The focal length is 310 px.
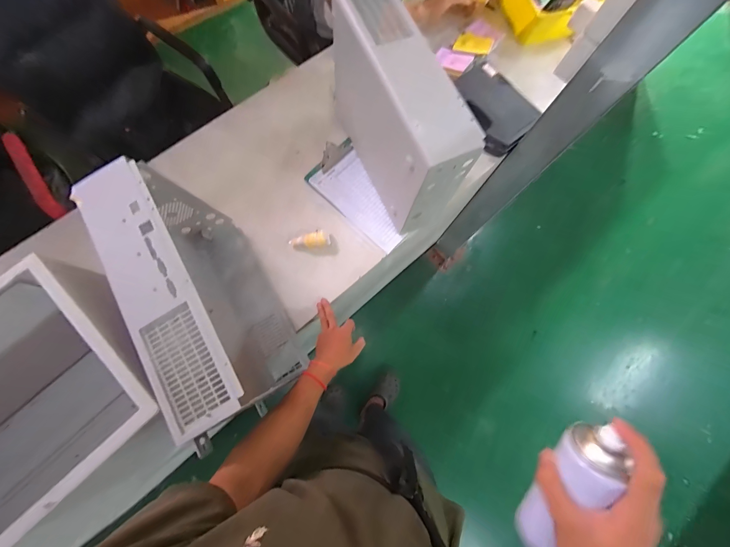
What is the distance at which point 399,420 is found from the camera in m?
1.497

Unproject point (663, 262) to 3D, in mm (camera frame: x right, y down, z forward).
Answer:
(1562, -55, 1607)

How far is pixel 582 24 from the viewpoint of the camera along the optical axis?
1.928 ft

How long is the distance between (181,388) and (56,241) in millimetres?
694

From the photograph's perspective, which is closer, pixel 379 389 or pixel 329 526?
pixel 329 526

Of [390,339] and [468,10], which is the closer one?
[468,10]

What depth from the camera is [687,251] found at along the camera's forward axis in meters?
1.629

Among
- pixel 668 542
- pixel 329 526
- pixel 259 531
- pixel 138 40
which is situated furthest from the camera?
pixel 668 542

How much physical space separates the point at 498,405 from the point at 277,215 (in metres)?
1.357

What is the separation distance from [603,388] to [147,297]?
1931mm

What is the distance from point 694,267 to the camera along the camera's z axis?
162.1cm

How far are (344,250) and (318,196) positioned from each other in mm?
166

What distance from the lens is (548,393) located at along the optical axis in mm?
1502

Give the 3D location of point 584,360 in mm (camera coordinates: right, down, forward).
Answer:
(1112, 441, 1552)

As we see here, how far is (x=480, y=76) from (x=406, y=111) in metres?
0.517

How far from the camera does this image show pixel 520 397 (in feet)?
4.887

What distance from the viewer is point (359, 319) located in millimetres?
1516

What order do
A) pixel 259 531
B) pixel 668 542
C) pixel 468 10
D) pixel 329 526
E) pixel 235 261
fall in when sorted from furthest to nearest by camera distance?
pixel 668 542
pixel 468 10
pixel 235 261
pixel 329 526
pixel 259 531

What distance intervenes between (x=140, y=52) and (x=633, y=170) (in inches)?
102.27

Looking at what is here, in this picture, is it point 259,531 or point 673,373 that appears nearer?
point 259,531

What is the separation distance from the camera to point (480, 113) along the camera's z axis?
83.5 centimetres

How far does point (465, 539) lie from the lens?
1385 millimetres

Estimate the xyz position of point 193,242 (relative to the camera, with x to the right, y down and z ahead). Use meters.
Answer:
(-0.413, -0.075, 0.737)
